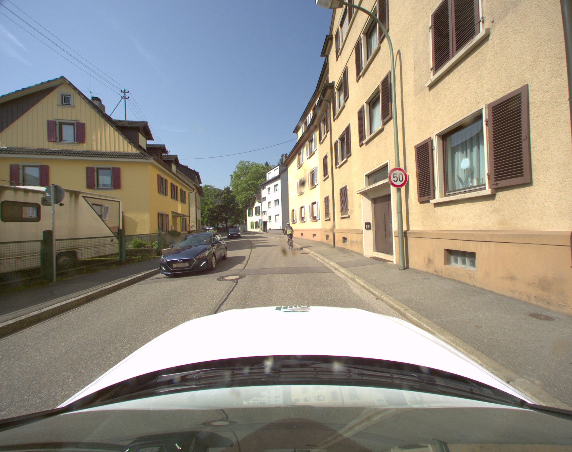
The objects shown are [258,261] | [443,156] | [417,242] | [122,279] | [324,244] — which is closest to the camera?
[443,156]

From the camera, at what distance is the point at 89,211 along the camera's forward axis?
9.13 m

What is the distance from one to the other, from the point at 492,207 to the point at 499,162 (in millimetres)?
784

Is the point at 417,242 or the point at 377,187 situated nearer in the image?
the point at 417,242

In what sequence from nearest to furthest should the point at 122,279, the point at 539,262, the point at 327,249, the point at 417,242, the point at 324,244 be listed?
1. the point at 539,262
2. the point at 417,242
3. the point at 122,279
4. the point at 327,249
5. the point at 324,244

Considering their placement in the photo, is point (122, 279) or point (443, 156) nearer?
point (443, 156)

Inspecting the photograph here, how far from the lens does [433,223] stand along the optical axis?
5.37 metres

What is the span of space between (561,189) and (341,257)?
255 inches

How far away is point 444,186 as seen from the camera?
199 inches

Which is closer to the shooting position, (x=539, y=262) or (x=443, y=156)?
(x=539, y=262)

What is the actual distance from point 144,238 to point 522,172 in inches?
645

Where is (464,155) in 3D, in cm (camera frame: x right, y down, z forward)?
(402, -157, 493)

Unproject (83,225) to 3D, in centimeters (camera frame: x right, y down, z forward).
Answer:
(-859, 1, 889)

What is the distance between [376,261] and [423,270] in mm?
1914

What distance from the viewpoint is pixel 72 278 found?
7154mm

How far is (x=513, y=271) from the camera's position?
3.53 meters

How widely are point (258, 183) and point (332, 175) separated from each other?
2004 inches

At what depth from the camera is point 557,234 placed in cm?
297

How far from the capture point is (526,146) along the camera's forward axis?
132 inches

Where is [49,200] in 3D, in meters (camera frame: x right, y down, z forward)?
(-8.82, -0.87, 7.84)

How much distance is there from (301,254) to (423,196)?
7083 mm

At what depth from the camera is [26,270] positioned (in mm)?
7027

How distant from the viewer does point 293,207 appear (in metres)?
25.4
